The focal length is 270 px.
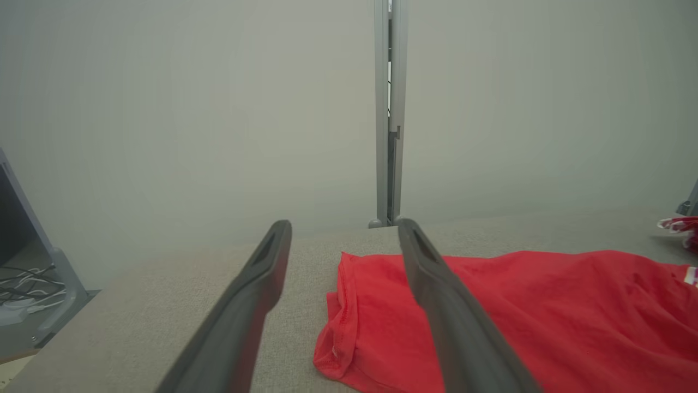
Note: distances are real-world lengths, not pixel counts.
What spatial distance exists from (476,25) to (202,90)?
2.144ft

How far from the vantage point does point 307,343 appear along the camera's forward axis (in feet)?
0.868

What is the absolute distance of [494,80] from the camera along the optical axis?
25.94 inches

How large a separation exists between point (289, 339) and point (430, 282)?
240 mm

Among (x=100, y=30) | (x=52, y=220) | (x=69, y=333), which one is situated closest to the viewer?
(x=69, y=333)

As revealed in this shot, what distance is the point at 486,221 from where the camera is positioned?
494 millimetres

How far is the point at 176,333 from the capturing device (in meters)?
0.287

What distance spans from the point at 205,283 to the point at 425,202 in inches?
24.05

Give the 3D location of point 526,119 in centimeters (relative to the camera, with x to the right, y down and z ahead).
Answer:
(46.9, -23.5, 70.3)

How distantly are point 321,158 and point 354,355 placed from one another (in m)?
0.545

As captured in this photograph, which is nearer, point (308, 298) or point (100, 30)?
point (308, 298)

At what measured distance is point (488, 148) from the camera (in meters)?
0.731

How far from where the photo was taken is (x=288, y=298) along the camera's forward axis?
0.325 m

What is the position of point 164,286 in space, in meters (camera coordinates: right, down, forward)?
(-0.264, 0.111, 0.373)

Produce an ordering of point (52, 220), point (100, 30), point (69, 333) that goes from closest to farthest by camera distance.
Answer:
point (69, 333)
point (100, 30)
point (52, 220)

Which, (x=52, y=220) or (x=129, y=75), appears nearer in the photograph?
(x=129, y=75)

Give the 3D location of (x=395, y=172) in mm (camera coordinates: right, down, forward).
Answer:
(125, -98, 748)

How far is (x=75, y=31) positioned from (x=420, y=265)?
2.848ft

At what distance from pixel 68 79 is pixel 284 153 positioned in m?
0.515

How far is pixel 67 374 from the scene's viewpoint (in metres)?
0.248

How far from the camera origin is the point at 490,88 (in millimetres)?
666

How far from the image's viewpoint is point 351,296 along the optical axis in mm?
275

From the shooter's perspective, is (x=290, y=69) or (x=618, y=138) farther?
(x=618, y=138)
